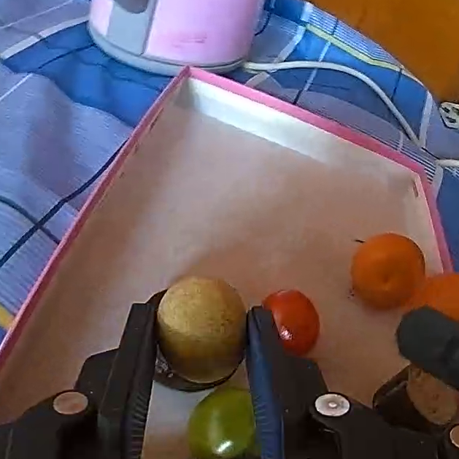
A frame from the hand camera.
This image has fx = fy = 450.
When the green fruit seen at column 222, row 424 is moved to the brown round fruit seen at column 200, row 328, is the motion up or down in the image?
Up.
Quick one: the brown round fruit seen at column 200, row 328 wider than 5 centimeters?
No.
